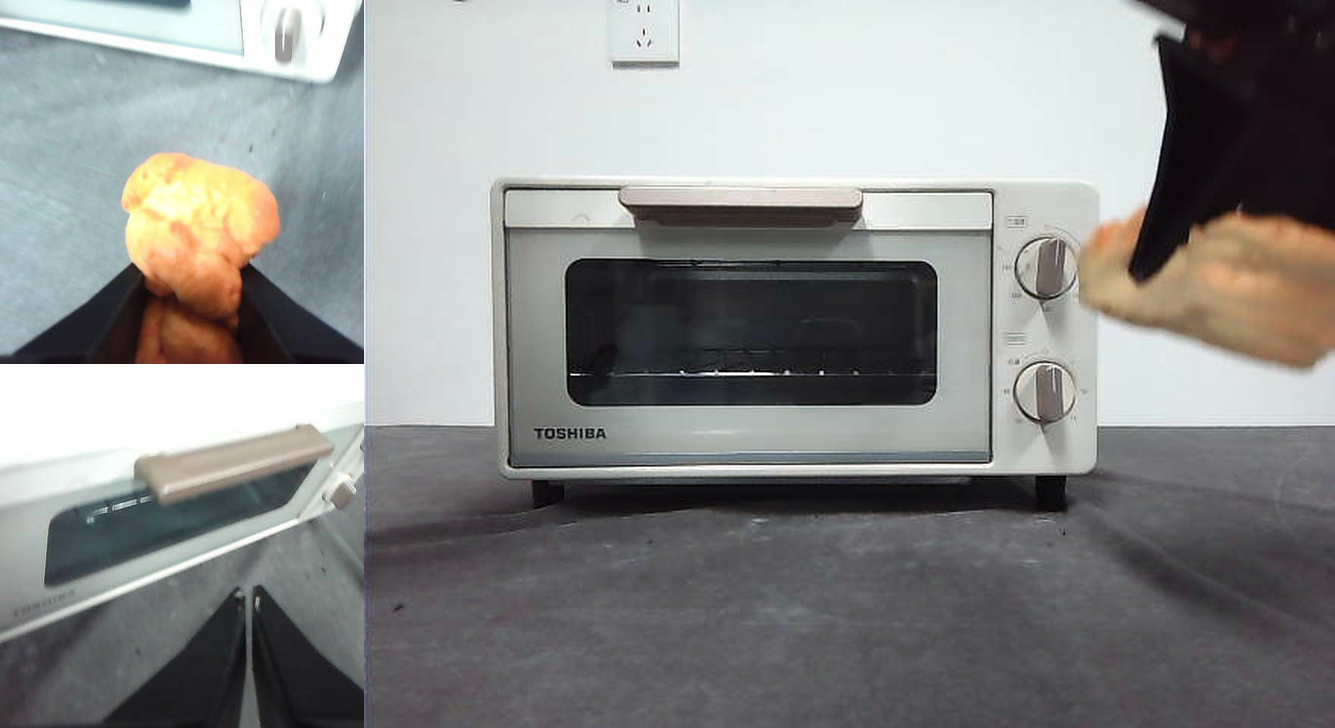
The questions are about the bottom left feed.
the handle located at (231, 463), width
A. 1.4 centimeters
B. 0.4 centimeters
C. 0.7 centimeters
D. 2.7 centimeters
D
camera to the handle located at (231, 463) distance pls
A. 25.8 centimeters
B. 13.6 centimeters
A
